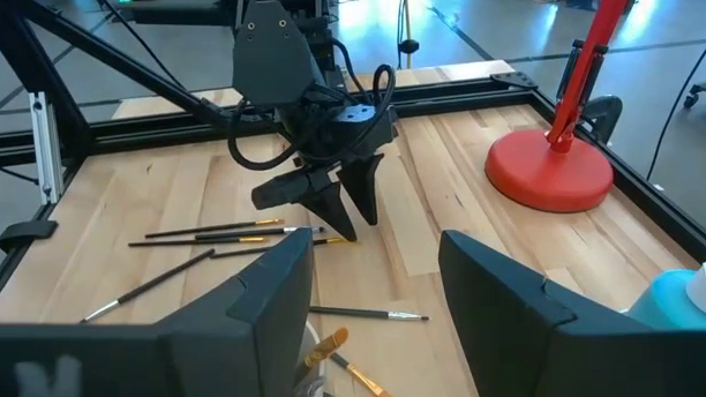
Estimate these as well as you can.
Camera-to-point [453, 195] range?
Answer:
Roughly 0.472 m
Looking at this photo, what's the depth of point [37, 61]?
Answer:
Roughly 0.467 m
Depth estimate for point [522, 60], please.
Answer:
Roughly 2.855 m
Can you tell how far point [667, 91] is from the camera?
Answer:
Roughly 2.481 m
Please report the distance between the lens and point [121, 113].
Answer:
Roughly 0.635 m
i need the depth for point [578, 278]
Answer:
Roughly 0.374 m
